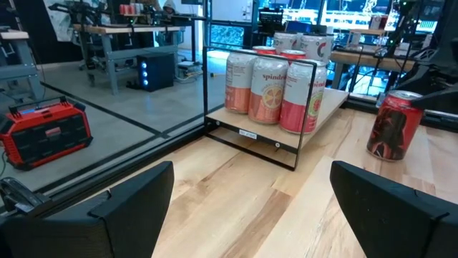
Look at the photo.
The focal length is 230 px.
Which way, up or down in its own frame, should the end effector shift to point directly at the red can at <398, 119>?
down
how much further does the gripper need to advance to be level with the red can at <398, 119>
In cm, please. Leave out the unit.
28.1
